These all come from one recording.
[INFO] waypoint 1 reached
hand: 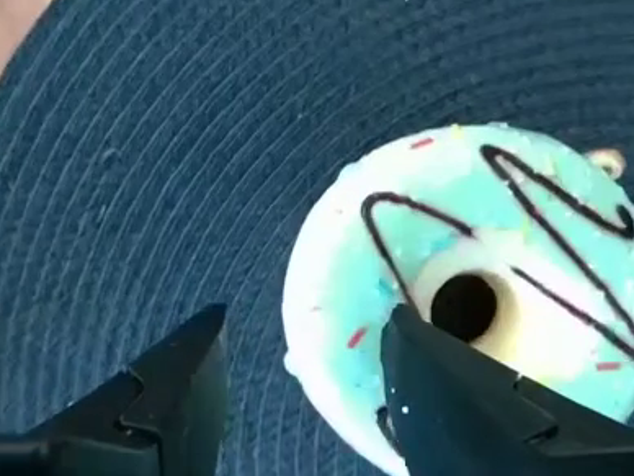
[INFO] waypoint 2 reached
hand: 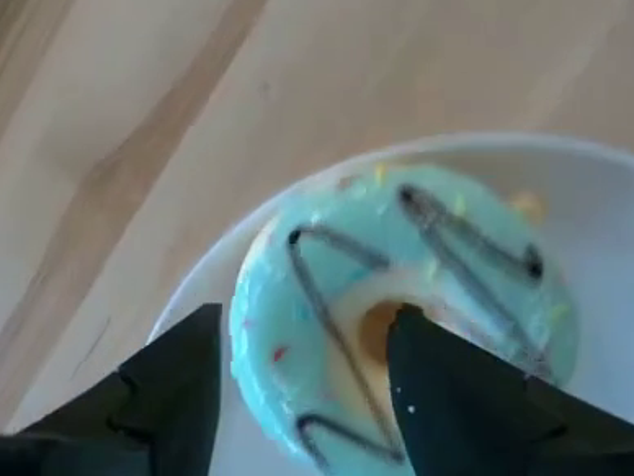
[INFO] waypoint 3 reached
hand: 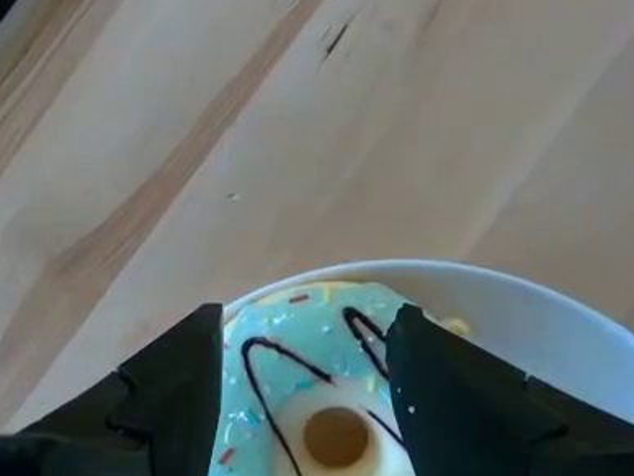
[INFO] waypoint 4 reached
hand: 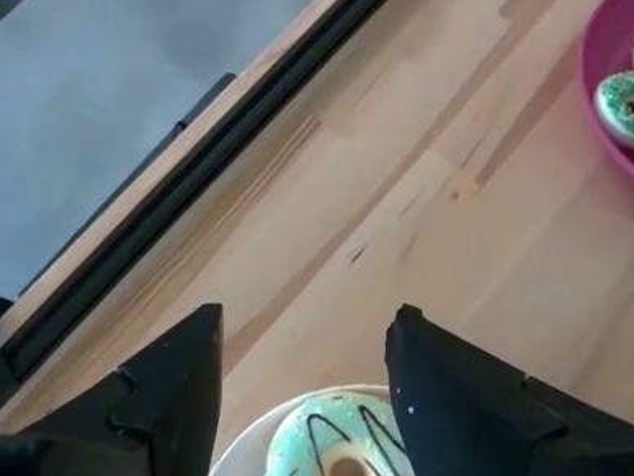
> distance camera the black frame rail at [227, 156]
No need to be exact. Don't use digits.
Three hundred sixty-eight millimetres.
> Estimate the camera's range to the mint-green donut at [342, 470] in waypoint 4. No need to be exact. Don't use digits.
Two hundred sixty-seven millimetres.
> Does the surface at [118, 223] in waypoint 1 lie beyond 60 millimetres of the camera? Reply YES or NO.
YES.
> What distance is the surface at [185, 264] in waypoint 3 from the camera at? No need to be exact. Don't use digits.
One hundred seventy-four millimetres.
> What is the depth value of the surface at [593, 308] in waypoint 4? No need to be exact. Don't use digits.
Three hundred twenty-six millimetres.
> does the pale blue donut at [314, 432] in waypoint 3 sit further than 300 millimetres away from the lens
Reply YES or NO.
NO.
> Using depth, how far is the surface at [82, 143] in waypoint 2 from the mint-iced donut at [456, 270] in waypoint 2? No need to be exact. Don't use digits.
One hundred thirty millimetres.
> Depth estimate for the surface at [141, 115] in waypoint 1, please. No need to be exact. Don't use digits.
One hundred twenty-nine millimetres.
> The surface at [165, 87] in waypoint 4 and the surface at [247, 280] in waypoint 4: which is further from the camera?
The surface at [165, 87] in waypoint 4.
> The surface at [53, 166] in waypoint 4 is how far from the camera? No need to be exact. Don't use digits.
One thousand three hundred thirty-five millimetres.
